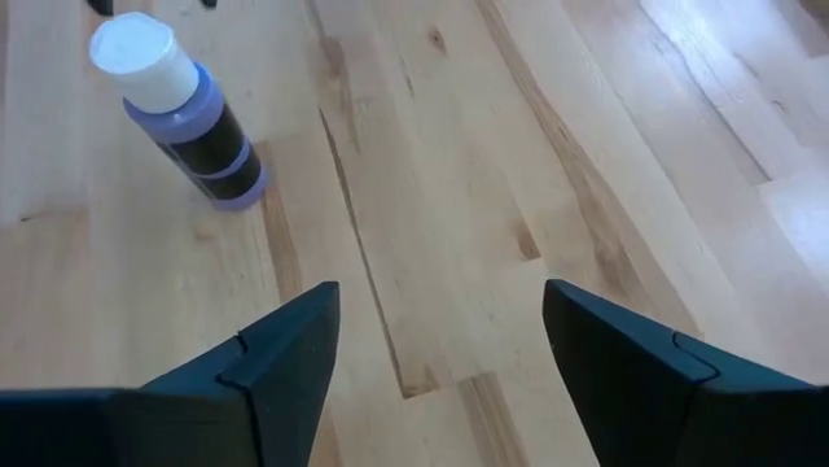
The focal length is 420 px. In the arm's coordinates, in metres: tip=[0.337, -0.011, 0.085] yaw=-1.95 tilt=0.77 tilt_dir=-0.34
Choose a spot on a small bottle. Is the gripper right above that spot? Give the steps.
Small bottle: at (169, 86)
Going straight down, the gripper lands at: (441, 353)
Gap right in the picture ~ -0.095 m
Gap up in the picture ~ 0.075 m
Picture right, in the arm's axes = (cos(yaw), sin(yaw)) = (cos(-1.95), sin(-1.95)) = (-0.370, -0.929)
Picture up, in the arm's axes = (-sin(yaw), cos(yaw)) = (0.929, -0.370)
Move = gap right * picture right + gap up * picture up = -0.095 * (-0.370, -0.929) + 0.075 * (0.929, -0.370) = (0.105, 0.061) m
Target = tip + move = (0.337, -0.011) + (0.105, 0.061) = (0.442, 0.050) m
Distance to move = sqrt(0.105**2 + 0.061**2) = 0.121 m
Lined up (within 0.02 m)? 0.121 >= 0.02, so no
